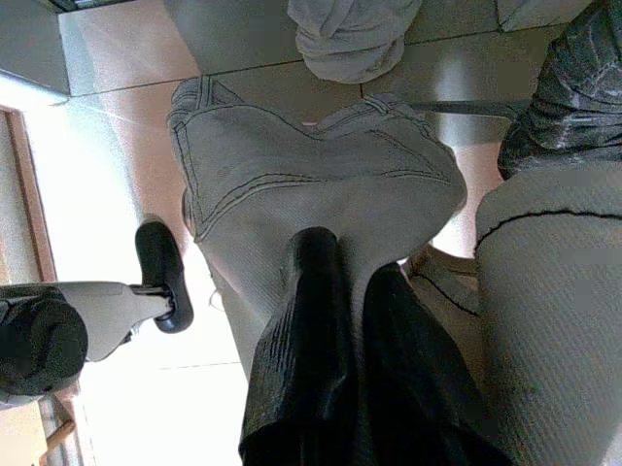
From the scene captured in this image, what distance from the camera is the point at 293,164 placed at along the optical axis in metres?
0.152

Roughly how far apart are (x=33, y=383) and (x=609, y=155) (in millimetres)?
440

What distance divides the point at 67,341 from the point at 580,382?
393mm

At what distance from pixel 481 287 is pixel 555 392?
0.083ft

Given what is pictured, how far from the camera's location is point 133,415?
0.706m

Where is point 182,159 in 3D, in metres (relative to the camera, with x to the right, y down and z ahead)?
(-0.058, -0.031, 0.177)

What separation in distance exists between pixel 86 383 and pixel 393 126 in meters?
0.760

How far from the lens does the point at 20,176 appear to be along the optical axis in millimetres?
670

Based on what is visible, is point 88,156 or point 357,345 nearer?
point 357,345

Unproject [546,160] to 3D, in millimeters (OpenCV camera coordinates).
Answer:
(154, -44, 255)

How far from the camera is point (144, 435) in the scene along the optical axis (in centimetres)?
70.9

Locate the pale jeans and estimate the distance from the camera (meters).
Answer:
[291, 165], 0.151 meters

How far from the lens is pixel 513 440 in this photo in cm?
6.6

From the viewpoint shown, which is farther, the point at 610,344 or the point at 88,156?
the point at 88,156

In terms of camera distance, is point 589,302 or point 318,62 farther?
point 318,62

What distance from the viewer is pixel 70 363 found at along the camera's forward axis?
0.347 metres

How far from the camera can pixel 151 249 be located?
64.1cm

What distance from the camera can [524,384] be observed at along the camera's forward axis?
0.230 ft
